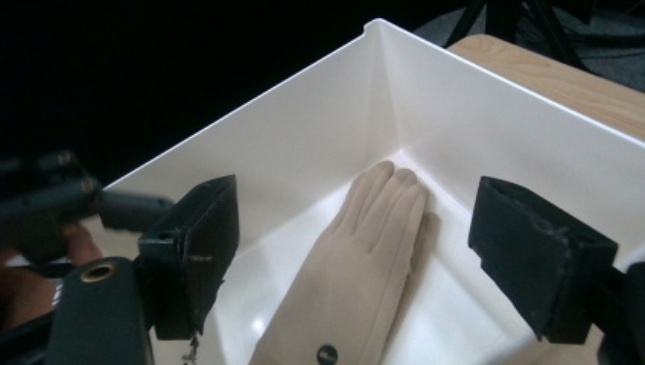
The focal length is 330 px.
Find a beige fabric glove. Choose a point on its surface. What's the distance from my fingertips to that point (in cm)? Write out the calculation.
Where the fingertips would meet: pixel (348, 201), depth ~ 11.2 cm
Beige fabric glove: pixel (327, 329), depth ~ 24.1 cm
Ahead = object depth - fingertip depth = 24.1 - 11.2 = 12.9 cm
Right of the fingertips ~ -0.5 cm
Down from the fingertips ~ 10.1 cm
Total distance = sqrt(ahead**2 + right**2 + down**2) = sqrt(12.9**2 + (-0.5)**2 + 10.1**2) = 16.4 cm
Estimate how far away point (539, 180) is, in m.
0.190
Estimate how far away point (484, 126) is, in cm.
20.9
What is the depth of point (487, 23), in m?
1.240
